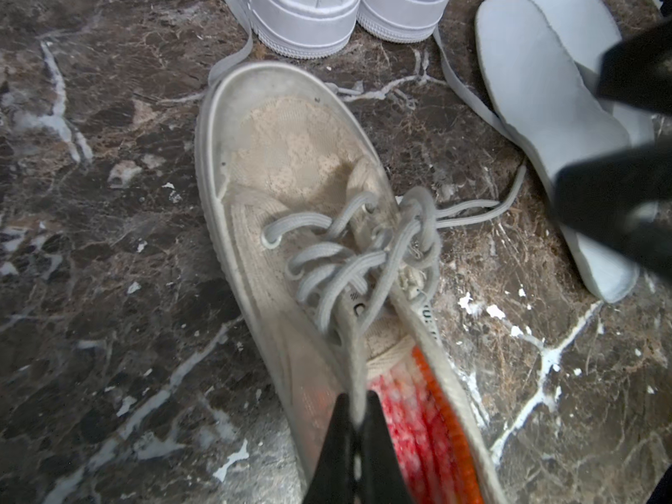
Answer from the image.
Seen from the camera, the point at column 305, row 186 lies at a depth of 14 cm.
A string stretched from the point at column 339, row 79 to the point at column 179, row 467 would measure 23 cm.
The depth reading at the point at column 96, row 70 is 17 cm.
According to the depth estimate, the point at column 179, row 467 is 14 cm from the camera.
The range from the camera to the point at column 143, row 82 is 17 cm.
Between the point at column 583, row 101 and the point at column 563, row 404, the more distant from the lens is the point at column 583, row 101.
